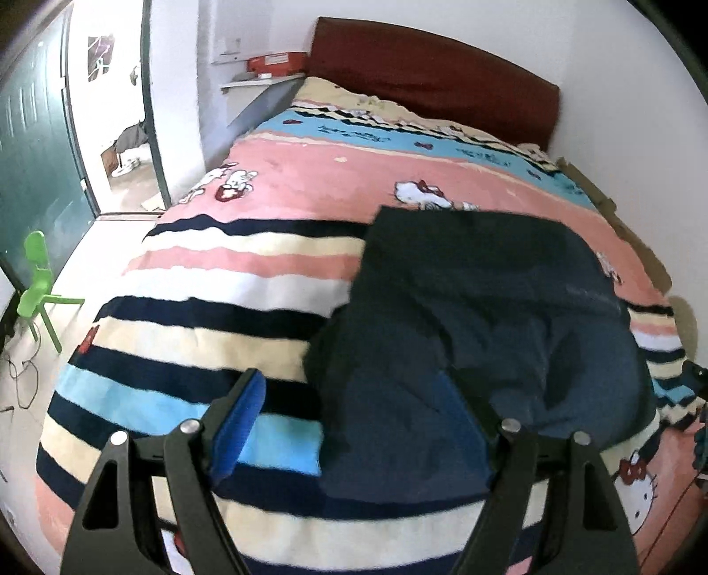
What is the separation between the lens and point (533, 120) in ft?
3.525

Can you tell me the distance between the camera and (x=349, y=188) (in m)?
0.527

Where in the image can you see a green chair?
(37, 292)

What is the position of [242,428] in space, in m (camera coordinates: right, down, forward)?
(-0.038, 0.045, 0.081)

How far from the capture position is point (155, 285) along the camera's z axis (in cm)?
30.5

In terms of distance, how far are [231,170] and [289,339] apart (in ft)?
1.575

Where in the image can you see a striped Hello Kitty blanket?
(199, 319)

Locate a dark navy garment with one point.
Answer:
[478,309]

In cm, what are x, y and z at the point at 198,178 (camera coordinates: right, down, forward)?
(-69.5, -53.9, 99.8)

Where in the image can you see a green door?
(35, 145)

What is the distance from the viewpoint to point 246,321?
0.948 feet

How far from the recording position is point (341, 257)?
363mm

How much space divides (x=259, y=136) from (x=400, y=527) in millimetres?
1005

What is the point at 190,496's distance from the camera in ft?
0.134

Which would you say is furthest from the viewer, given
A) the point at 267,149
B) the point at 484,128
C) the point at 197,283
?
the point at 484,128

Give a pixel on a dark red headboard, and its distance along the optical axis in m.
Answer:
[434, 74], 1.012 m

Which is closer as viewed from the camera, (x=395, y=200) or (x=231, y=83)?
(x=395, y=200)

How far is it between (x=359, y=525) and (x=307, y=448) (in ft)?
0.275

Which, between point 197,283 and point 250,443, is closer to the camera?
point 250,443

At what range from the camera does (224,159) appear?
1066mm

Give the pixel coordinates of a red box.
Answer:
(275, 64)

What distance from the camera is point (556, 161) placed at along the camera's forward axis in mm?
1142

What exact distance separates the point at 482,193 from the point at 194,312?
2.425 ft
